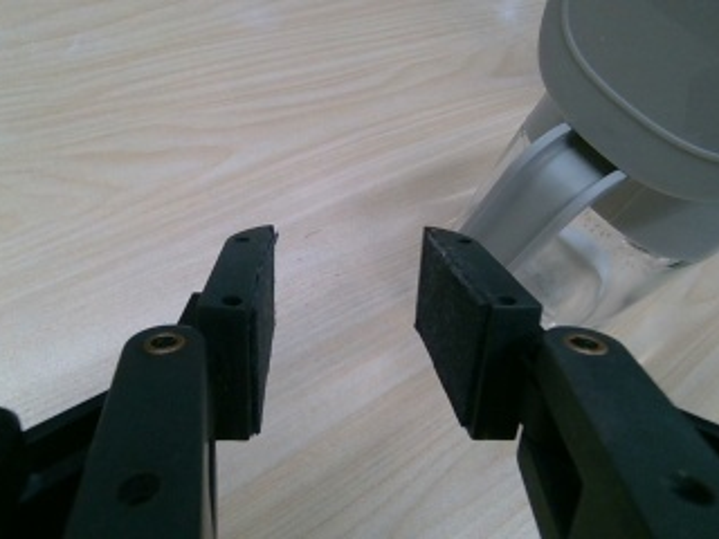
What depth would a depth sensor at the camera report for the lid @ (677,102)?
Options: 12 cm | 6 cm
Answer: 12 cm
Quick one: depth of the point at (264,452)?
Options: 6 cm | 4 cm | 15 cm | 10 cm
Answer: 15 cm
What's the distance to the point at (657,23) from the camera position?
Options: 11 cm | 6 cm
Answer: 11 cm
